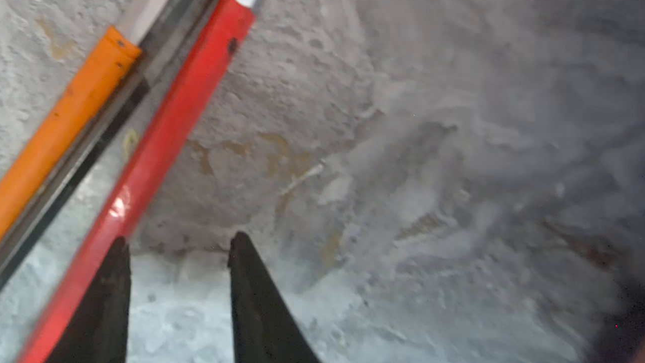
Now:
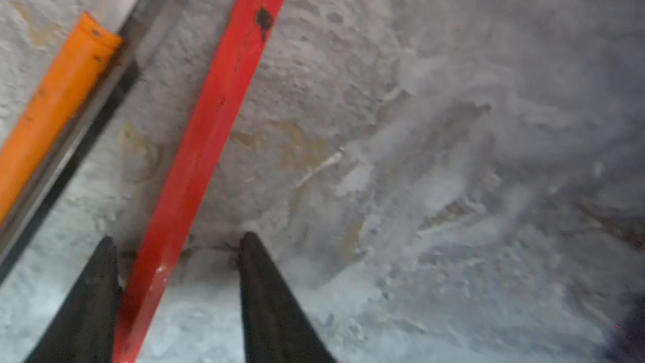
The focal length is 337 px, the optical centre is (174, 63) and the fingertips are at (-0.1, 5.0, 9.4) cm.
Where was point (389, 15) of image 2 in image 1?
[364, 43]
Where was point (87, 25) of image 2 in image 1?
[113, 37]
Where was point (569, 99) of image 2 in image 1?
[529, 123]
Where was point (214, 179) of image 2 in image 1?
[206, 184]
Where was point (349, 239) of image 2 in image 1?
[330, 246]
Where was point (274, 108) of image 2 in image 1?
[262, 121]
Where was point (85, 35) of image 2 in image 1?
[111, 45]
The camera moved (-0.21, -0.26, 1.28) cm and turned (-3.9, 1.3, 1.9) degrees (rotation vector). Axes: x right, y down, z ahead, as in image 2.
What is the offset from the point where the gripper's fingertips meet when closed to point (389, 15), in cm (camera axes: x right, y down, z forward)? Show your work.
In image 1: (364, 43)
Lens distortion: small
With the camera's turn undone = (364, 43) rotated by (3.9, -1.3, -1.9) degrees = (354, 14)
Disparity in x = 354 - 389 = -35 px
Pixels from centre = 354 - 174 = 180 px
Depth = (focal length · move right - pixels from centre · move ahead) / disparity = (337 · (-0.21) - 180 · 1.28) / (-35) = (-70.77 - 230.4) / (-35) = -301.17 / (-35) = 8.6 cm
Right of the camera = (x - centre x) · depth / focal length = (389 - 174) · 8.6 / 337 = 5.5 cm
Down from the camera = (y - centre y) · depth / focal length = (15 - 63) · 8.6 / 337 = -1.2 cm
From the fingertips = (right, down, depth) - fingertips = (5.5, -1.2, 8.6) - (-0.1, 5.0, 9.4) = (5.6, -6.2, -0.8) cm
Would the fingertips close on that exact spot? no
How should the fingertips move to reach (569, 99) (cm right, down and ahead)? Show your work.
In image 1: (529, 123)
Lens distortion: small
With the camera's turn undone = (529, 123) rotated by (3.9, -1.3, -1.9) degrees = (512, 87)
Disparity in x = 512 - 569 = -57 px
Pixels from centre = 512 - 174 = 338 px
Depth = (focal length · move right - pixels from centre · move ahead) / disparity = (337 · (-0.21) - 338 · 1.28) / (-57) = (-70.77 - 432.64) / (-57) = -503.41 / (-57) = 8.8 cm
Right of the camera = (x - centre x) · depth / focal length = (569 - 174) · 8.8 / 337 = 10.3 cm
Down from the camera = (y - centre y) · depth / focal length = (99 - 63) · 8.8 / 337 = 0.9 cm
From the fingertips = (right, down, depth) - fingertips = (10.3, 0.9, 8.8) - (-0.1, 5.0, 9.4) = (10.4, -4.1, -0.6) cm
Would the fingertips close on that exact spot? no
